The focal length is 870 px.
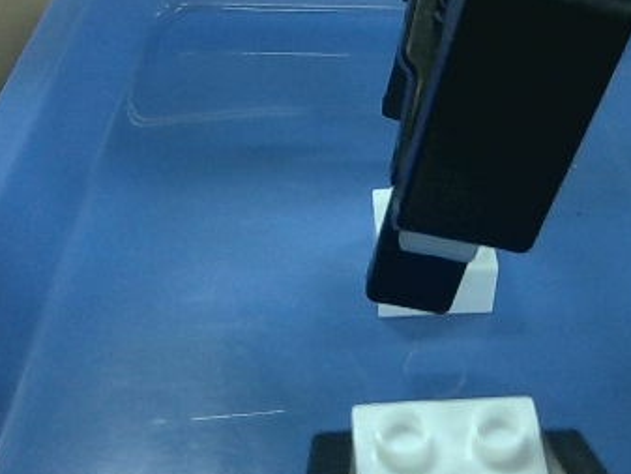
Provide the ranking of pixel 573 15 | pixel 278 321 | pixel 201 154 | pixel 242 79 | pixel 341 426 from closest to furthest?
pixel 573 15 → pixel 341 426 → pixel 278 321 → pixel 201 154 → pixel 242 79

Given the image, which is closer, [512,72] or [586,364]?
[512,72]

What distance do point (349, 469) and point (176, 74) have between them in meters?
0.215

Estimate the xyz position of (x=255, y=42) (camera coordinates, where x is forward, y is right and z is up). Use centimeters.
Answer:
(34.0, -2.4, 7.6)

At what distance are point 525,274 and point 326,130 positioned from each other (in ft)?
0.294

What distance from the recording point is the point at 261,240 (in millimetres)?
270

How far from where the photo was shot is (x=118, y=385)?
23.7 centimetres

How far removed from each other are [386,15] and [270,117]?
7.7 centimetres

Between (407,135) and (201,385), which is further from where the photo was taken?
(201,385)

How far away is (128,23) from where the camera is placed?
0.332 meters

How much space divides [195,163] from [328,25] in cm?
9.2

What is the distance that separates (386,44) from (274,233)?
10.7 cm

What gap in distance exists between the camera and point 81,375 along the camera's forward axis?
0.786 feet

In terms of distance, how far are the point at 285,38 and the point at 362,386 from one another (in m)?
0.161

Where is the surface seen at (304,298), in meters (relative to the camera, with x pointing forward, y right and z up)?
(0.254, -0.003, -0.018)

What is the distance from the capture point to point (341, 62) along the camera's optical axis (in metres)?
0.329

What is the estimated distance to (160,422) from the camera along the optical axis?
229mm

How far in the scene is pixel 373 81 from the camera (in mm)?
321

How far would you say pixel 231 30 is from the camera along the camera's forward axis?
0.346m

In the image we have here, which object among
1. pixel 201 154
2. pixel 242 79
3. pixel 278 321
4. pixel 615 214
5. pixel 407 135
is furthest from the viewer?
pixel 242 79

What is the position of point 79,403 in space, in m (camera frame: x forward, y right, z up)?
(0.234, -0.060, -0.043)

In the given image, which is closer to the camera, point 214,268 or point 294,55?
point 214,268

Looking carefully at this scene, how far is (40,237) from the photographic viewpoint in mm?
259
